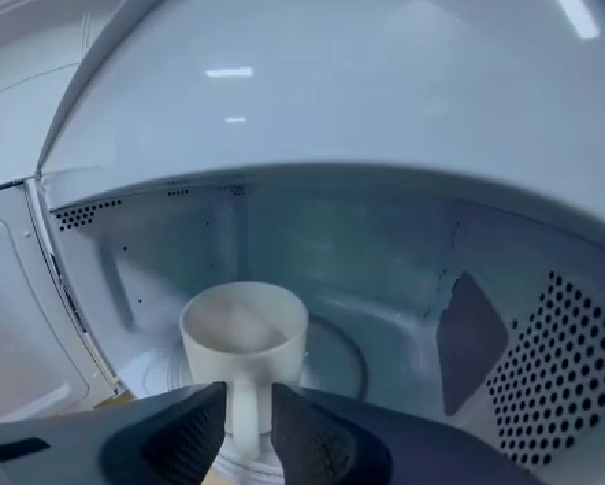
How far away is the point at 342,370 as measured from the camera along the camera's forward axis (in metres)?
0.194

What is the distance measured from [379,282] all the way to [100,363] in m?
0.353

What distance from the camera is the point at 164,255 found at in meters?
0.212

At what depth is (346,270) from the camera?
11.81 inches

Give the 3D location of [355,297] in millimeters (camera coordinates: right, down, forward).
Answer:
(80, 80, 304)

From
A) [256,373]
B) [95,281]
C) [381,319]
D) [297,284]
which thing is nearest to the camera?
[256,373]

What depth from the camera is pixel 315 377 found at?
0.599ft

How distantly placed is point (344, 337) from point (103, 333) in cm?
27.2

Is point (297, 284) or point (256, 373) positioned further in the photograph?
point (297, 284)

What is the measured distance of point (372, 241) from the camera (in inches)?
10.78

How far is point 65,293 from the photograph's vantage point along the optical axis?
0.314 feet

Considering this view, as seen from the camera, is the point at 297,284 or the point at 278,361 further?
the point at 297,284

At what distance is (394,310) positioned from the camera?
280 mm

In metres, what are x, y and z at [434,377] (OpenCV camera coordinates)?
(0.140, 0.125, 0.170)

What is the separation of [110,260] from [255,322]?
150 mm

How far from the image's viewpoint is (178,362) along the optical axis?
0.166 metres

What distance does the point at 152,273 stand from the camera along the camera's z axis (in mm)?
197

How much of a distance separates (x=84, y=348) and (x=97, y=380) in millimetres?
45

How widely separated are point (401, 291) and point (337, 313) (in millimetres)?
93

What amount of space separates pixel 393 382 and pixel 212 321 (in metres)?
0.188

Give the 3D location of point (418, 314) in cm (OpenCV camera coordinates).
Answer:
(15.4, 8.6, 25.2)

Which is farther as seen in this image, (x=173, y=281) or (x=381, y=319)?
(x=381, y=319)

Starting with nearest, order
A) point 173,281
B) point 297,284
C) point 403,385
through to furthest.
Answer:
1. point 403,385
2. point 173,281
3. point 297,284
